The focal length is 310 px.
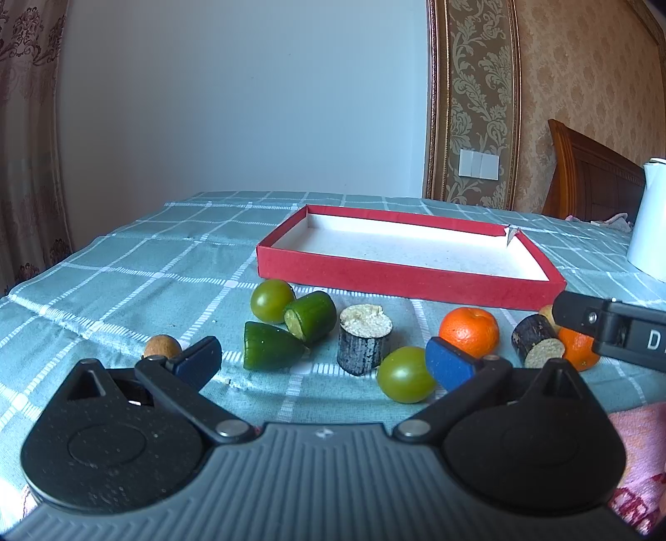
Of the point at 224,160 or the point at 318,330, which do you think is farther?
the point at 224,160

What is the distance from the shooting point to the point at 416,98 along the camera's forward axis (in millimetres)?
840

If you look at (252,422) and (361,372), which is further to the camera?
(361,372)

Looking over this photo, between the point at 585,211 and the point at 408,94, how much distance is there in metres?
0.927

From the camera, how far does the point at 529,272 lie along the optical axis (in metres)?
0.318

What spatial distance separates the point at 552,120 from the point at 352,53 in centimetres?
87.5

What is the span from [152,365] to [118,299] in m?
0.222

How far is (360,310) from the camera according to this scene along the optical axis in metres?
0.201

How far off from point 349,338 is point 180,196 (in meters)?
0.874

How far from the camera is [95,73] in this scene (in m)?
0.651

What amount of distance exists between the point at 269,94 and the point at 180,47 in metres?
0.339

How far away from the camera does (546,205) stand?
40.97 inches

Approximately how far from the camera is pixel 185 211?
55.4cm

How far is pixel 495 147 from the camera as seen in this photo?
89.6 cm

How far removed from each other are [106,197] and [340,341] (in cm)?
99.8

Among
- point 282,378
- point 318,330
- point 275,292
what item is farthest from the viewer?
point 275,292

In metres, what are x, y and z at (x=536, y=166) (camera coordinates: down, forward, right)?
(-0.398, 1.005, 0.869)

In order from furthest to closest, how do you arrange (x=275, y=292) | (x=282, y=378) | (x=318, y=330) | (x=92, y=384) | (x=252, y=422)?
(x=275, y=292) > (x=318, y=330) > (x=282, y=378) > (x=252, y=422) > (x=92, y=384)

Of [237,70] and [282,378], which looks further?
[237,70]

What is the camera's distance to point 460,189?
930 millimetres

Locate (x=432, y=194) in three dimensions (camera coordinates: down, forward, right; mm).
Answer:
(-216, 911, 340)

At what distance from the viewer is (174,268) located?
1.059ft

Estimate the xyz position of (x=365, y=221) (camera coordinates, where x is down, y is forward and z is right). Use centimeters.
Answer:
(-6.0, 43.8, 6.0)
